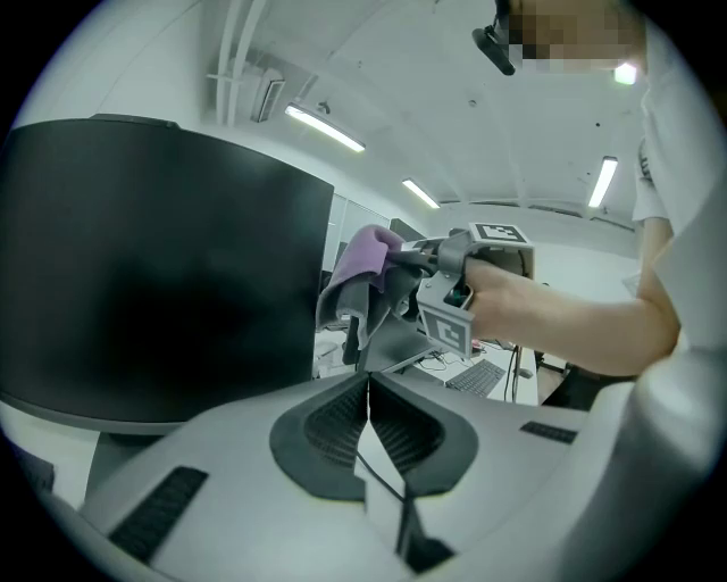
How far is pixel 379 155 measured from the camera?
319.0 centimetres

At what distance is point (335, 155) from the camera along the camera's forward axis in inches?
104.80

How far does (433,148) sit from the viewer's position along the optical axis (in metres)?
2.584

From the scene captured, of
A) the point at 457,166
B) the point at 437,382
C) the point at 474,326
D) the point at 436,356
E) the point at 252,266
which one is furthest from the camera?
the point at 457,166

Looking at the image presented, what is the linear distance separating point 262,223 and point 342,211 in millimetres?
3185

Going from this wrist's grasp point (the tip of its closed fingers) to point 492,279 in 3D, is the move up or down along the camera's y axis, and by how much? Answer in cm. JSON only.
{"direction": "up", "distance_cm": 6.1}

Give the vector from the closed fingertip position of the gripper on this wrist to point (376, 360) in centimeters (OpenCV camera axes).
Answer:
(1.2, 9.7, 22.5)

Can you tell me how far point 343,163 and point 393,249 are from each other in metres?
3.454

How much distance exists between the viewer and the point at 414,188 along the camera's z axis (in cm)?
296.2

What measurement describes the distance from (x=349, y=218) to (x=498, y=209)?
12.179 feet

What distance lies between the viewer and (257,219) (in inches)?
6.30

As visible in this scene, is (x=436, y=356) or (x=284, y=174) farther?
(x=436, y=356)

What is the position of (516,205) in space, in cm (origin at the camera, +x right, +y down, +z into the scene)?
(365.1, -202.2, 315.3)

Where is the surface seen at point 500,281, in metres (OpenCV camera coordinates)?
(0.122, -0.006, 0.133)

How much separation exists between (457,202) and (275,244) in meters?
5.376

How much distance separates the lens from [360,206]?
127.68 inches

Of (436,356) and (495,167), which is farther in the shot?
(495,167)

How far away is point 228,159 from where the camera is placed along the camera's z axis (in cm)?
12.6

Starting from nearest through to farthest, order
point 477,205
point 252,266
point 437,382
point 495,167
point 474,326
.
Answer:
point 474,326
point 252,266
point 437,382
point 495,167
point 477,205

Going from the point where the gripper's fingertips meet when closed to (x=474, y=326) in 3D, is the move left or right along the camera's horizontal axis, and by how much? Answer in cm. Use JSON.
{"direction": "right", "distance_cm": 8.7}

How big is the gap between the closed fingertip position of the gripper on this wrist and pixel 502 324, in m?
0.109

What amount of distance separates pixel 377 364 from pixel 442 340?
8.97 inches

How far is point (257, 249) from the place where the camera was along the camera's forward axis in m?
0.164

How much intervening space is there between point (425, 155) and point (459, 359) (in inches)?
137.09

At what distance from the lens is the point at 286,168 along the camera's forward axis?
173 mm

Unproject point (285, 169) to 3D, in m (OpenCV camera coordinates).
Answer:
(-0.098, -0.143, 0.172)

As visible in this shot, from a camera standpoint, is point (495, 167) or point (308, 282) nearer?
point (308, 282)
